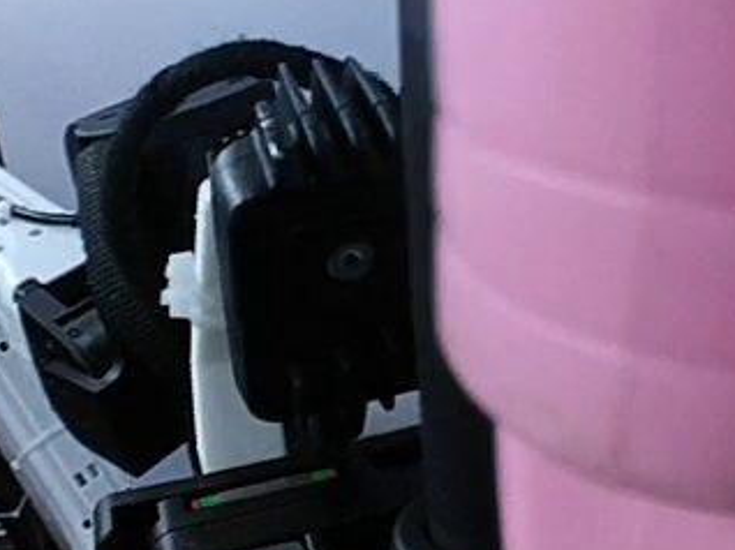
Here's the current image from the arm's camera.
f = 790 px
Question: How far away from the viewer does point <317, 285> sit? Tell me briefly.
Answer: The estimated depth of point <317, 285> from the camera is 4.3in.

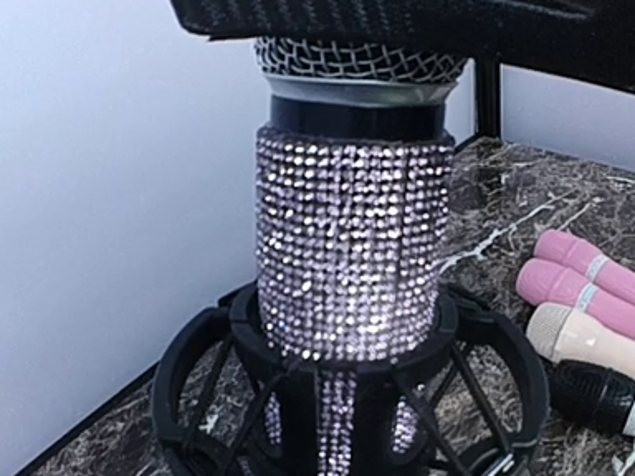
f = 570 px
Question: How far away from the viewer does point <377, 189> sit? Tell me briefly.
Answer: The estimated depth of point <377, 189> from the camera is 3.9in.

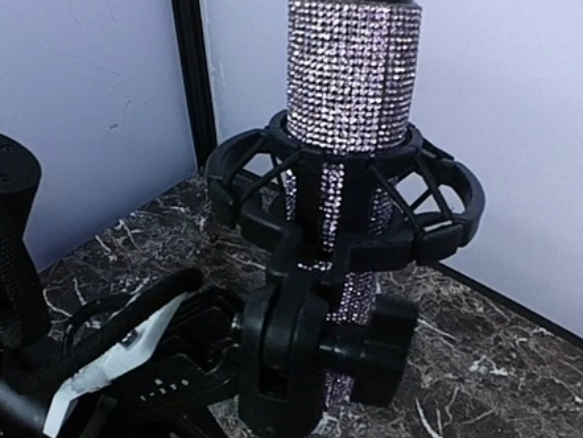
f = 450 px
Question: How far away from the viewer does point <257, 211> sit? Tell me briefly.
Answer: The estimated depth of point <257, 211> from the camera is 5.3in.

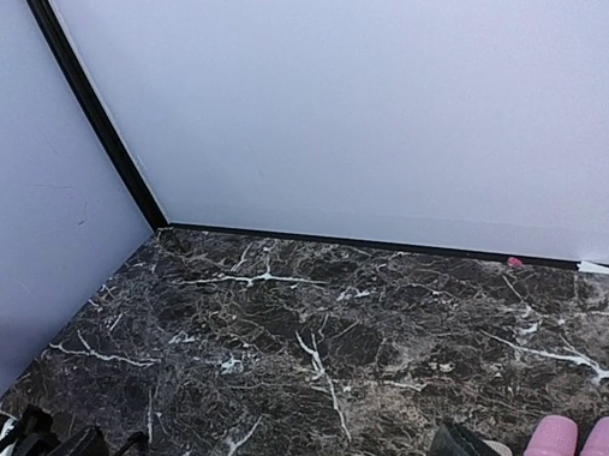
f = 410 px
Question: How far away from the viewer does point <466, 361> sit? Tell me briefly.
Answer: The estimated depth of point <466, 361> from the camera is 15.7in.

